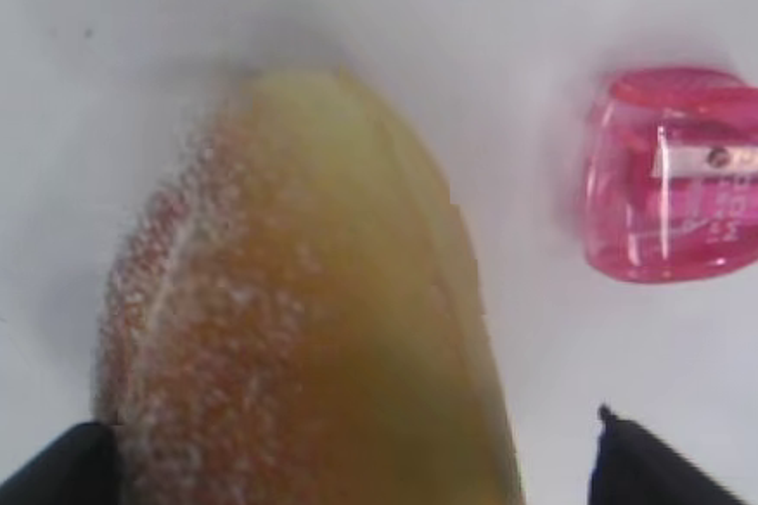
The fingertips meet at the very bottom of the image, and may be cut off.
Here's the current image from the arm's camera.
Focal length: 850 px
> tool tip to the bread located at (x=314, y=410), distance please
About 26 millimetres
